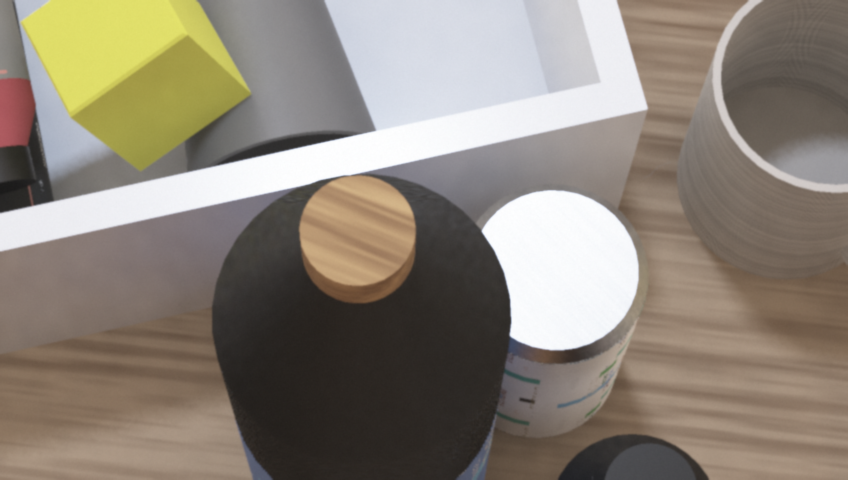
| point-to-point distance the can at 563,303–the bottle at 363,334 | 0.180 m |
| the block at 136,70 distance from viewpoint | 0.777 m |
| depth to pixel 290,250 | 0.595 m |
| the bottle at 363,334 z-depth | 0.587 m |
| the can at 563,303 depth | 0.755 m |
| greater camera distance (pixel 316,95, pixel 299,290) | pixel 316,95 |
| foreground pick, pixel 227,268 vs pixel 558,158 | pixel 227,268 |
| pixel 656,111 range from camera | 0.908 m |
